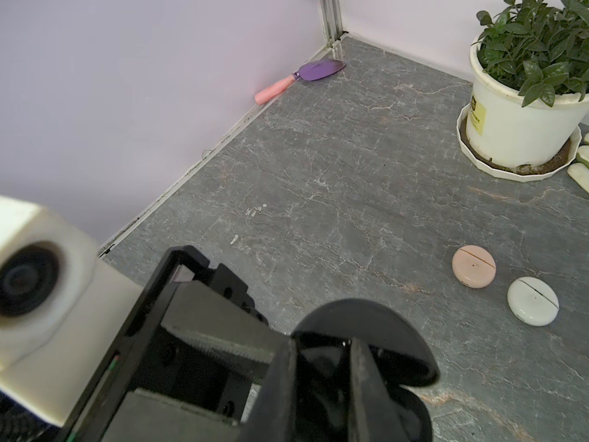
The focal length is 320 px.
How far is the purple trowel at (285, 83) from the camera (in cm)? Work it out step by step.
Physical size: about 19.4 cm
Edges: (254, 97), (338, 60)
Size in pixels = sqrt((338 - 254)^2 + (97 - 60)^2) = 92 px
Depth = focal length * physical size / size in pixels = 320 * 19.4 / 92 = 67.5 cm
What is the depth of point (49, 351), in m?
0.108
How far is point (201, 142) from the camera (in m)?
0.630
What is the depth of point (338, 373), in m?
0.082
